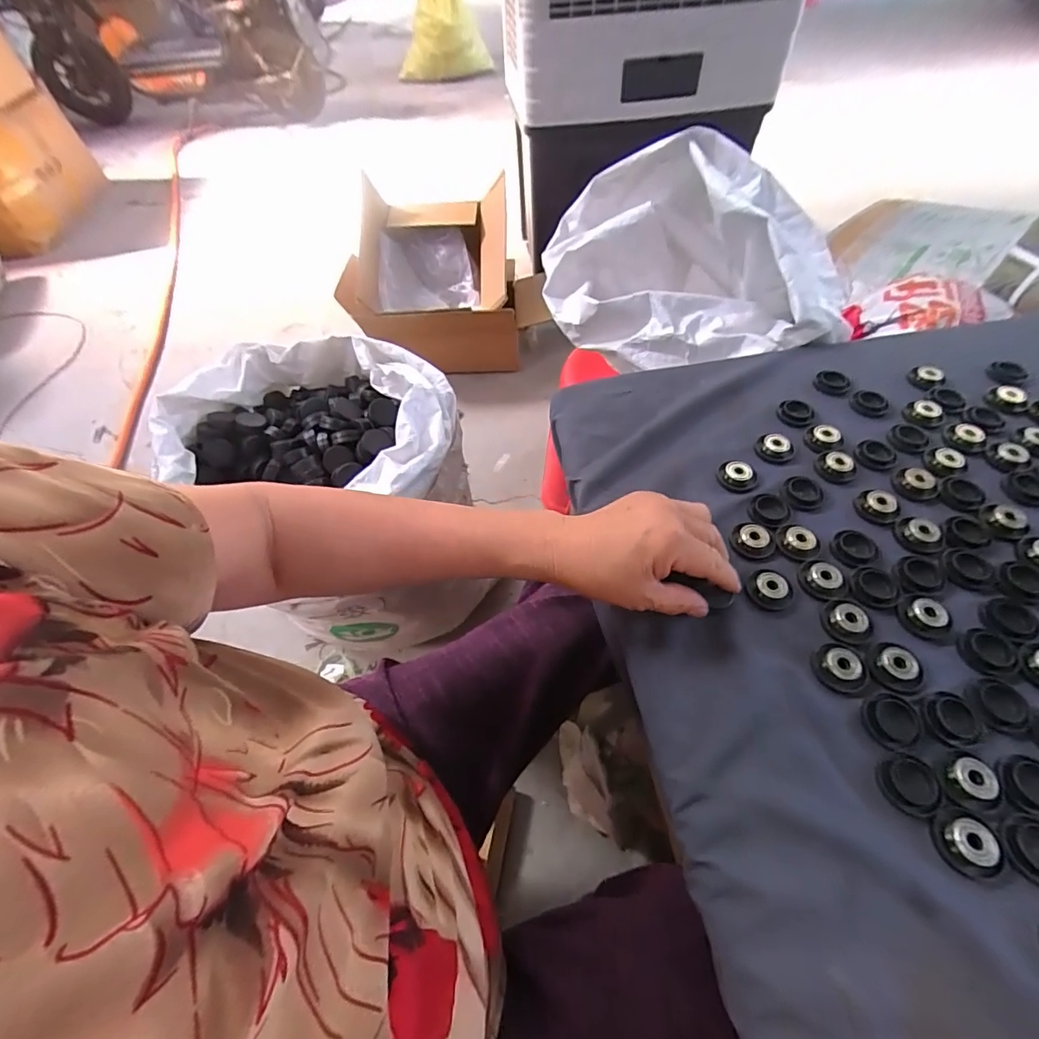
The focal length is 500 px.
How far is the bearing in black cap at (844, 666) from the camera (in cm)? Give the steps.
Edges: (813, 669), (867, 669)
True span: about 3.6 cm
Apparent span = 867 - 813 = 54 px
Distance from the camera = focal length * true span / apparent span = 500 * 3.6 / 54 = 33.3 cm
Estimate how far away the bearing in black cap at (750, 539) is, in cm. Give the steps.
Edges: (730, 541), (774, 541)
True span: about 3.4 cm
Apparent span = 774 - 730 = 44 px
Distance from the camera = focal length * true span / apparent span = 500 * 3.4 / 44 = 38.6 cm
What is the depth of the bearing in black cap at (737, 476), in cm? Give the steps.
Edges: (717, 476), (757, 476)
True span: about 3.4 cm
Apparent span = 757 - 717 = 40 px
Distance from the camera = focal length * true span / apparent span = 500 * 3.4 / 40 = 42.5 cm
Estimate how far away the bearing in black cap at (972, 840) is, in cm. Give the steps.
Edges: (938, 813), (999, 874)
True span: about 4.7 cm
Apparent span = sqrt((999 - 938)^2 + (874 - 813)^2) = 86 px
Distance from the camera = focal length * true span / apparent span = 500 * 4.7 / 86 = 27.3 cm
